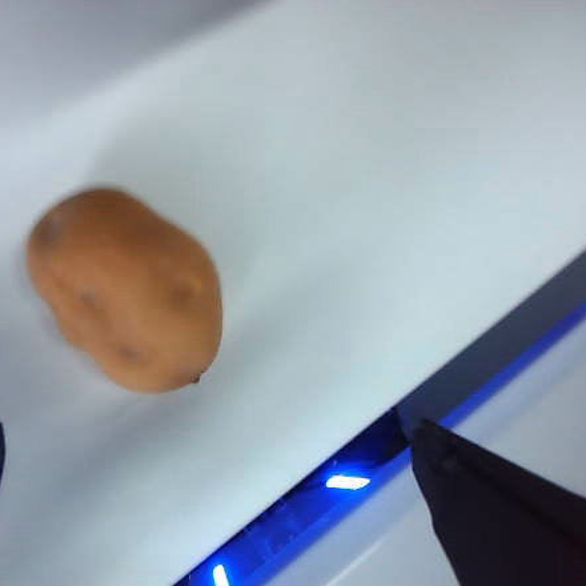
Is the potato beyond where the jaws end up after a 200 mm advance along their pointing direction?
1. Yes 2. No
Answer: 2
What is the vertical displacement of the potato from the gripper axis in the gripper's frame (millimetres)? A rough figure will do.
Answer: Up by 8 mm
Left or right of the claw is the potato?
1. right 2. left
Answer: 2
